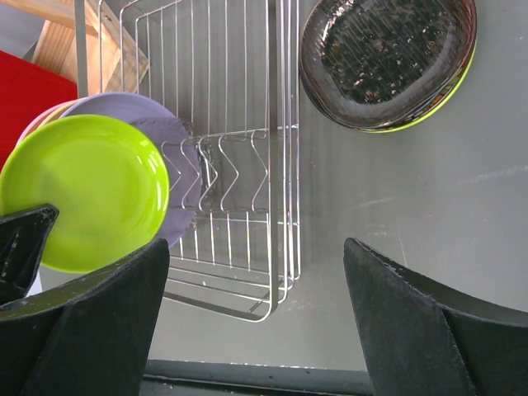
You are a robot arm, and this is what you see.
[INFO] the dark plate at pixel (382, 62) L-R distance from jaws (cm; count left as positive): -11.7
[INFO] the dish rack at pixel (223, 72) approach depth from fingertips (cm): 33.5
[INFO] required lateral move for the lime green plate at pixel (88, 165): left
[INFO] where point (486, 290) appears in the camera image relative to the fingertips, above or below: below
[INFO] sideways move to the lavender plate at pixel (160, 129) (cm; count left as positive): 12.4
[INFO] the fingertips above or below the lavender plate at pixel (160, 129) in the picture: below
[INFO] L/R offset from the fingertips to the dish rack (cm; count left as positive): 5.1
